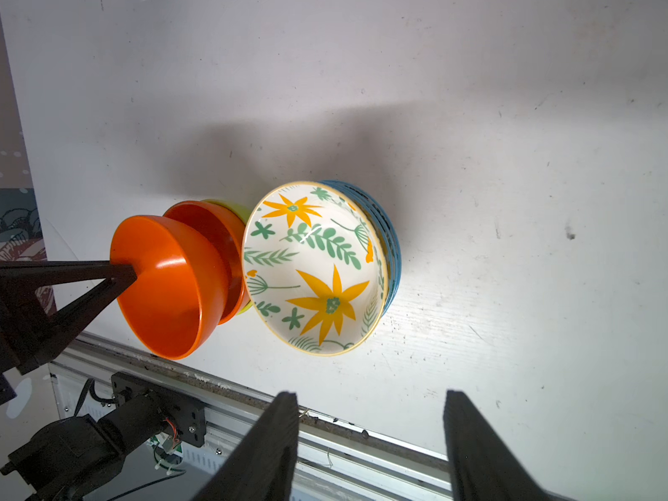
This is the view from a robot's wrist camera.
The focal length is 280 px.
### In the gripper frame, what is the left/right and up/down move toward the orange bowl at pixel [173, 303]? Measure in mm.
left by 186 mm / down by 77 mm

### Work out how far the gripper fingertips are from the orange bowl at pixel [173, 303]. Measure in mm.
252 mm

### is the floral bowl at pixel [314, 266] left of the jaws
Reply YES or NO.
YES

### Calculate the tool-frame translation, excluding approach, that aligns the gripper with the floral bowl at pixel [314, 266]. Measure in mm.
left by 51 mm / down by 43 mm

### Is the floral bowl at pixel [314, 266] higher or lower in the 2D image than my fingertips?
higher

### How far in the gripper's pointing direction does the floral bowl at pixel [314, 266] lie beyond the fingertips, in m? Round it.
0.16 m

